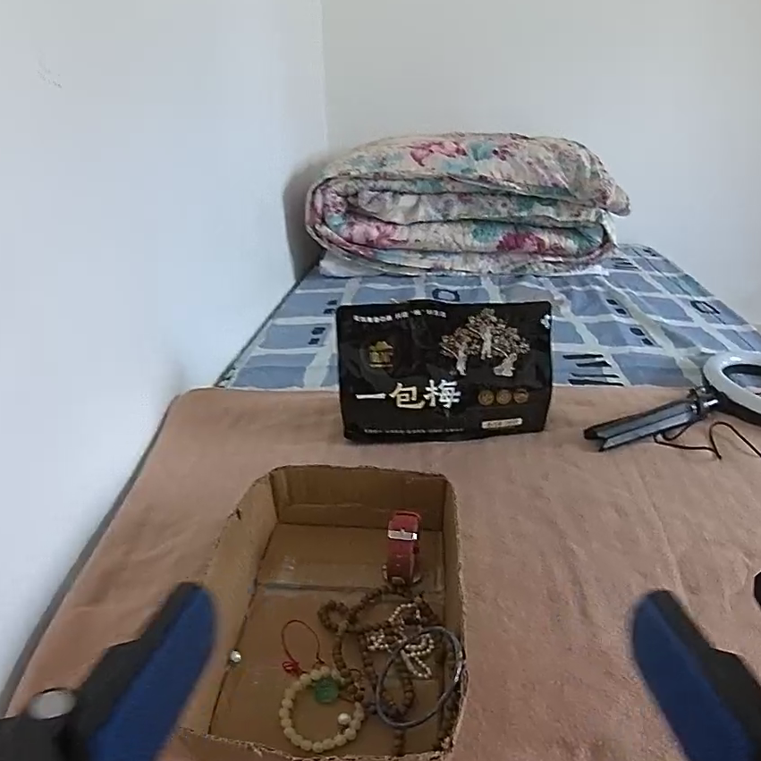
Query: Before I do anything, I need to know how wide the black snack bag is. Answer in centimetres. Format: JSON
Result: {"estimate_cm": 15.3}
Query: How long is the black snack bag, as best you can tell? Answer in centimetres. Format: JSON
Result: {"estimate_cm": 23.4}
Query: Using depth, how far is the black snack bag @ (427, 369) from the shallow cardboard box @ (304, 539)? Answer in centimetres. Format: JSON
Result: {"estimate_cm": 22.9}
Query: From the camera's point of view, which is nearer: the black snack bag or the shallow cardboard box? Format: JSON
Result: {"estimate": "shallow cardboard box"}
